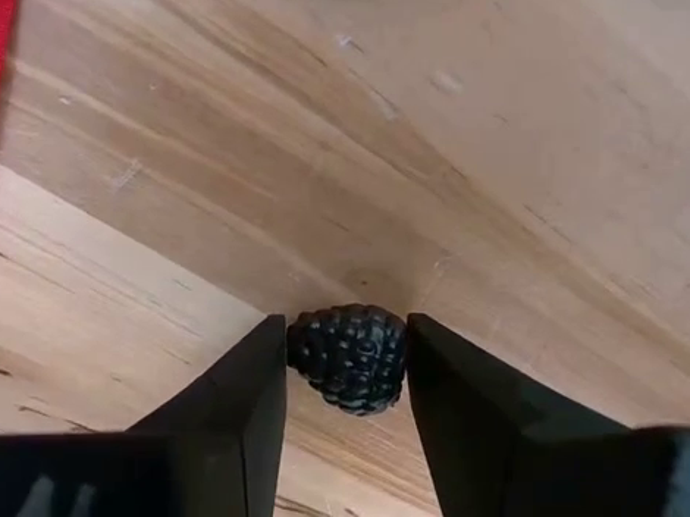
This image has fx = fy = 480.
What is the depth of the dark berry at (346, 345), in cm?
10.3
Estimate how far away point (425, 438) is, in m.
0.090
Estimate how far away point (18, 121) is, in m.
0.091
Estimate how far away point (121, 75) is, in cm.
8.8
